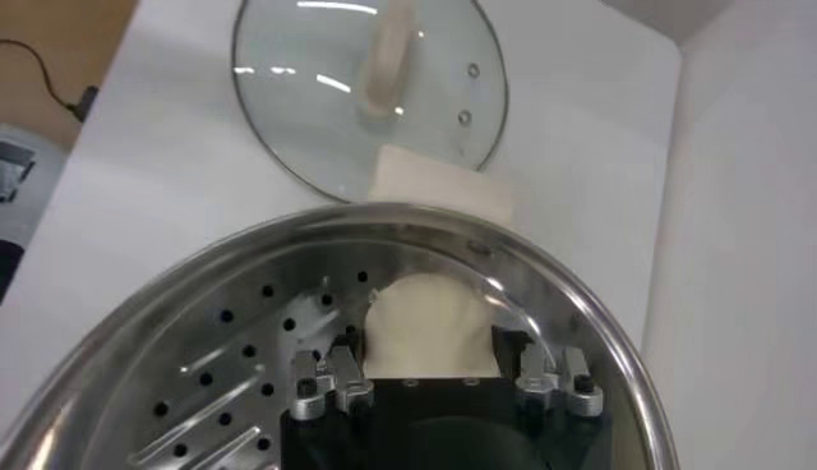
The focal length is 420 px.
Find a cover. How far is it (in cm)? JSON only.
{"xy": [370, 84], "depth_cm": 38.9}
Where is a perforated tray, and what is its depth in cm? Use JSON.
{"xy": [218, 371], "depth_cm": 22.5}
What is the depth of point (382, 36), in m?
0.377
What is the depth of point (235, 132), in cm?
39.1
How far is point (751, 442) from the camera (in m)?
0.377
